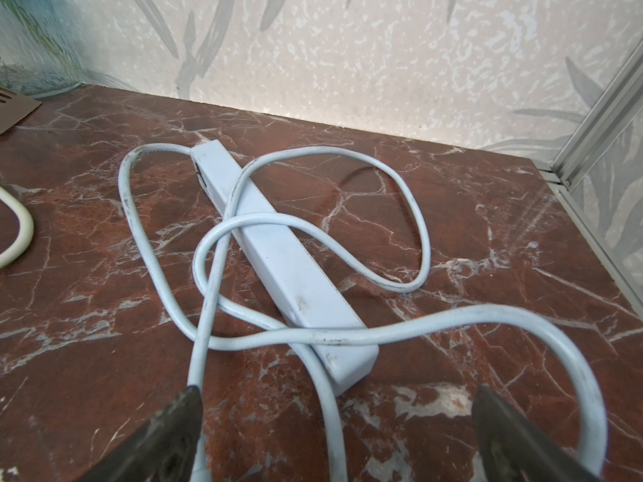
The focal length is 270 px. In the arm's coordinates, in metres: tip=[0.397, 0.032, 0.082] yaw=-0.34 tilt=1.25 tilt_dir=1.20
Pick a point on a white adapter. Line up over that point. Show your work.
White adapter: pixel (308, 298)
Spot straight below the gripper: (330, 427)
Error right in the image ≈ -0.015 m
Error up in the image ≈ 0.057 m
Image right, in the arm's axes = (cos(yaw), sin(yaw)) = (cos(-0.34), sin(-0.34)) = (0.943, -0.333)
Image up, in the arm's axes = (-sin(yaw), cos(yaw)) = (0.333, 0.943)
Move = error right * image right + error up * image up = -0.015 * (0.943, -0.333) + 0.057 * (0.333, 0.943) = (0.005, 0.059) m
Goal = tip + move = (0.397, 0.032) + (0.005, 0.059) = (0.402, 0.091) m
Length of the move = sqrt(0.005^2 + 0.059^2) = 0.059 m
Lined up before moving (within 0.02 m)? 0.059 >= 0.02, so no
